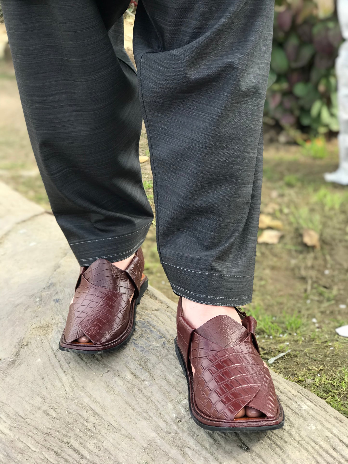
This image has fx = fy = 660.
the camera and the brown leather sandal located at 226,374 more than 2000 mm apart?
nope
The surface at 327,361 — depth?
1071 mm
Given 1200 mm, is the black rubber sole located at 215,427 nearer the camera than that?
yep
